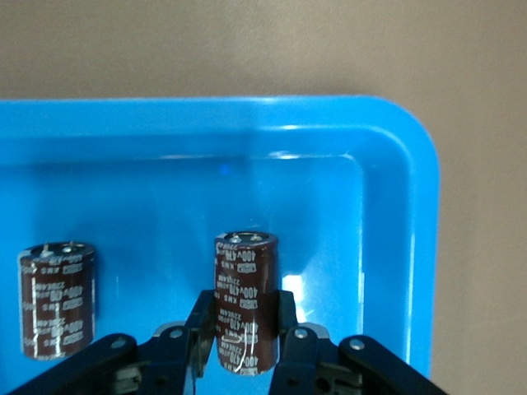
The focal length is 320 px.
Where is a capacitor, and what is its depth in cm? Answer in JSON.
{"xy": [55, 271], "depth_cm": 13.6}
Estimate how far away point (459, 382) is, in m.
0.19
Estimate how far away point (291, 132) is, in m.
0.13
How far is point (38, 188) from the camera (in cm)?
15.4
